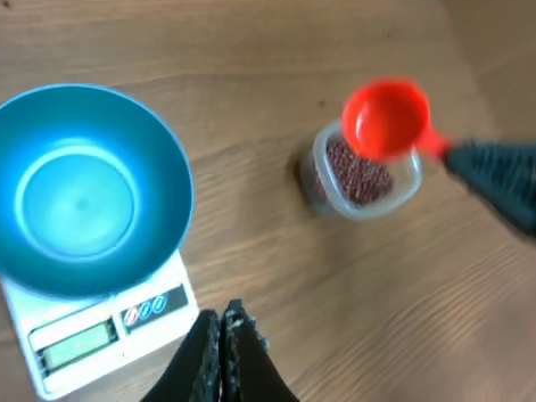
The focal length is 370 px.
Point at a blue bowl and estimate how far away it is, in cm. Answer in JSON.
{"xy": [74, 195], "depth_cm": 33.0}
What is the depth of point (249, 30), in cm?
52.6
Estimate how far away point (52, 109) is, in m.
0.30
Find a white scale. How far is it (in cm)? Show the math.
Position in the image: (82, 335)
Edge pixels: (19, 343), (191, 288)
Size in pixels = sqrt((191 - 19)**2 + (343 - 288)**2) = 181 px
Actual size ~ 15.6 cm
Depth = focal length * actual size / size in pixels = 370 * 15.6 / 181 = 31.9 cm
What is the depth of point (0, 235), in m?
0.28
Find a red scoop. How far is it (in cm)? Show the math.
Position in the image: (388, 128)
Edge pixels: (395, 80), (396, 157)
Size in pixels = sqrt((396 - 395)**2 + (157 - 80)**2) = 77 px
Actual size ~ 6.1 cm
Depth = focal length * actual size / size in pixels = 370 * 6.1 / 77 = 29.3 cm
